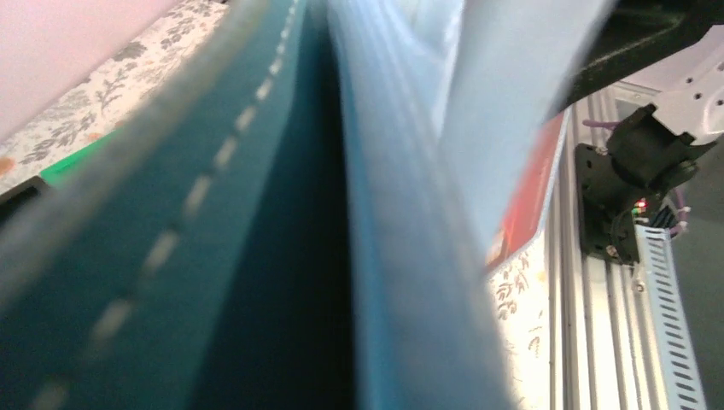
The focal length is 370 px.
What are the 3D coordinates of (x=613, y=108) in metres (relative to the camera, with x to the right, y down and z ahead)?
(0.439, -0.167, 0.642)

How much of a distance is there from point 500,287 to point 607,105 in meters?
0.44

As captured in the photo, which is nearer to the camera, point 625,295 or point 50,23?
point 625,295

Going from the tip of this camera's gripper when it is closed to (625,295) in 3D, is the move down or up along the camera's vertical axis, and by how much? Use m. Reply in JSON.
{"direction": "down", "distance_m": 0.074}

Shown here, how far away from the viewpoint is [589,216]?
48.9cm

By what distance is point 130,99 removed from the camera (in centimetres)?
54.0

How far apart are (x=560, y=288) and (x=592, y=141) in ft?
0.93

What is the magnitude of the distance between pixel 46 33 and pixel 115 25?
0.383 feet

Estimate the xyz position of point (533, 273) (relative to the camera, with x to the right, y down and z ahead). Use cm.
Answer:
(20.5, 8.4, 44.5)

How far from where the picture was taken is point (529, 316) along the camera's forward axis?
413mm

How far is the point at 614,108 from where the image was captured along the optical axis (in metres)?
0.64

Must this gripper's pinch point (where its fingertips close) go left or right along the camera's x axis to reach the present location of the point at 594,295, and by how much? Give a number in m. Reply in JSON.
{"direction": "right", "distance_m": 0.272}

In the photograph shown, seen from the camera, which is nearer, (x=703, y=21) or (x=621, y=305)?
(x=703, y=21)

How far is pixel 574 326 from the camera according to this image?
411 mm

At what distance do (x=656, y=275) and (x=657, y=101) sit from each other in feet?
0.71

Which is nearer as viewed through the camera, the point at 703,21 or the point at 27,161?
the point at 703,21

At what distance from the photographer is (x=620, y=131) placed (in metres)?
0.43

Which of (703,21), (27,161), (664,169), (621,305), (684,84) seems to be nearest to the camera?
(703,21)

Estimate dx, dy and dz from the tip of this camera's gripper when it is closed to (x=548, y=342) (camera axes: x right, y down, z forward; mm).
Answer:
(199, 116, 303)

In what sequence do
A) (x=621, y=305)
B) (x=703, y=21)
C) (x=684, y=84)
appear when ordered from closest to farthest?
1. (x=703, y=21)
2. (x=684, y=84)
3. (x=621, y=305)

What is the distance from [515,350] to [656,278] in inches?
8.73

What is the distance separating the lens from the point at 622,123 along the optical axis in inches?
16.74

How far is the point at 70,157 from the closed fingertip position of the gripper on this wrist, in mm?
428

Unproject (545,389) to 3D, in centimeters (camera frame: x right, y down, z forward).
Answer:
(18.5, 18.8, 37.0)

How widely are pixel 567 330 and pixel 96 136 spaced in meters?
0.64

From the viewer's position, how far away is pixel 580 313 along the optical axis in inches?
16.57

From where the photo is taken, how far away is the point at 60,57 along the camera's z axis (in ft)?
1.69
